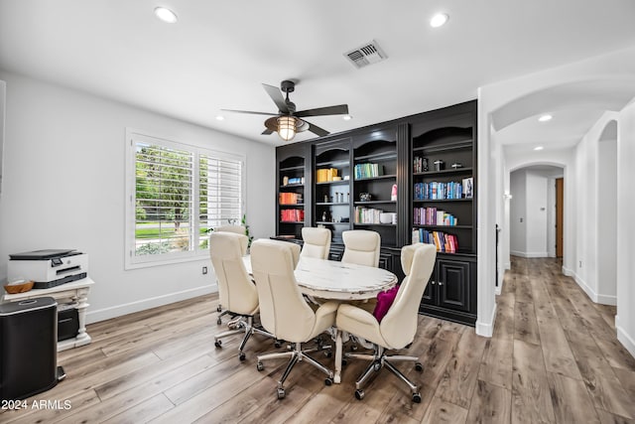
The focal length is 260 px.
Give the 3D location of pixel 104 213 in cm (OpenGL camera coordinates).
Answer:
(-269, -3, -334)

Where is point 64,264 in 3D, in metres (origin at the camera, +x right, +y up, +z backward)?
(-2.57, -0.53, -2.69)

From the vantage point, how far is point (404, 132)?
3932 mm

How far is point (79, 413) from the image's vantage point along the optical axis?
5.88ft

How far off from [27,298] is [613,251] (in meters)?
7.29

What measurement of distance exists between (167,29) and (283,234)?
428 cm

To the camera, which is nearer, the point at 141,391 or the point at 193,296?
the point at 141,391

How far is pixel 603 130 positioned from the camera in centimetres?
382

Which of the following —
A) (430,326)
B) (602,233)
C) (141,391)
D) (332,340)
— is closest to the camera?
(141,391)

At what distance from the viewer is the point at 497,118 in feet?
10.5

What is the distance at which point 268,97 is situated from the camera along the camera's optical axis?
3.24 meters

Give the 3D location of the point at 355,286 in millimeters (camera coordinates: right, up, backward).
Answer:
(313, -610, -2170)

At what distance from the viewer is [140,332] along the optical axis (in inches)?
118

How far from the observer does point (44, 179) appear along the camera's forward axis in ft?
9.57

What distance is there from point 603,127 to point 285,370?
5253 mm

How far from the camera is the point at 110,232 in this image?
3391 millimetres

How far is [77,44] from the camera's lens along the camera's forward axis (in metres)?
2.27

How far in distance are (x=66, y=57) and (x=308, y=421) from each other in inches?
145

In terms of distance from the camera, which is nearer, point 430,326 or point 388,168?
point 430,326

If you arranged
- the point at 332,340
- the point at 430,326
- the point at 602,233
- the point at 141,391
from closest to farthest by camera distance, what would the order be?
the point at 141,391
the point at 332,340
the point at 430,326
the point at 602,233

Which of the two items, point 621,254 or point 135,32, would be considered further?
point 621,254

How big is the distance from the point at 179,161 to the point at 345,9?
3.28m

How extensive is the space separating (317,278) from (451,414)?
1.34 metres
